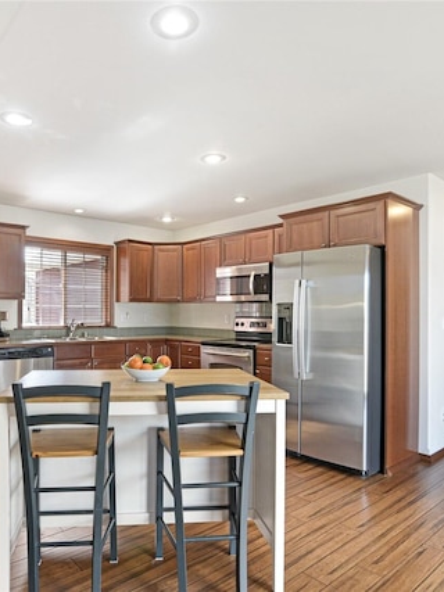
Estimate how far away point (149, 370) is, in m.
2.283
